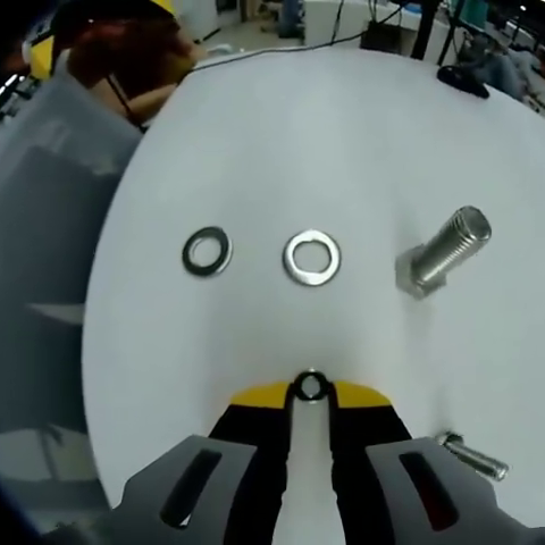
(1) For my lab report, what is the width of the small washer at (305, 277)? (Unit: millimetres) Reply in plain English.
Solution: The small washer at (305, 277) is roughly 34 mm across.
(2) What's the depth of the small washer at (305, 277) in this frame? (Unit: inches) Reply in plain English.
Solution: The z-distance from the camera to the small washer at (305, 277) is 5.5 in.
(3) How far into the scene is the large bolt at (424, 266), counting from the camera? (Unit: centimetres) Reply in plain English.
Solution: The depth of the large bolt at (424, 266) is 11.6 cm.
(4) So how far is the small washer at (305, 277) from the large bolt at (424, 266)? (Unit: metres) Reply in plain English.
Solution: The large bolt at (424, 266) lies at a distance from the small washer at (305, 277) of about 0.066 m.
